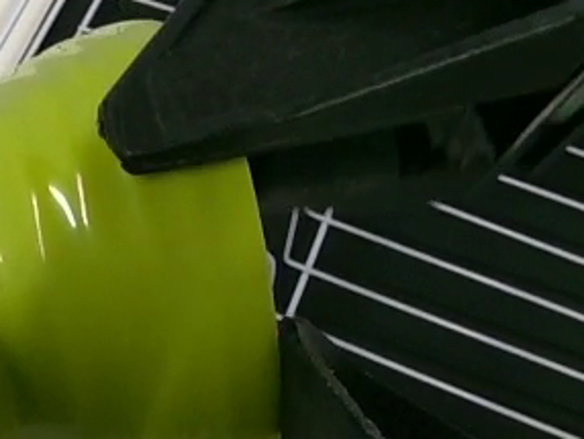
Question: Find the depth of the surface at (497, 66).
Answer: About 130 millimetres

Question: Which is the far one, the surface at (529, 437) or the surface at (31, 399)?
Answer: The surface at (529, 437)

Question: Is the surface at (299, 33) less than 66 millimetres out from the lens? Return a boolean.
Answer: False

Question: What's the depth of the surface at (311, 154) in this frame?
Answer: About 158 millimetres

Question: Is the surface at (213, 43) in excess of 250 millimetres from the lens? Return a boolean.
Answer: False

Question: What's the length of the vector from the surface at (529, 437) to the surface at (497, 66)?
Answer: About 303 millimetres

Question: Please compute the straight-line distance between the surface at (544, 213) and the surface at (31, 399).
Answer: About 355 millimetres

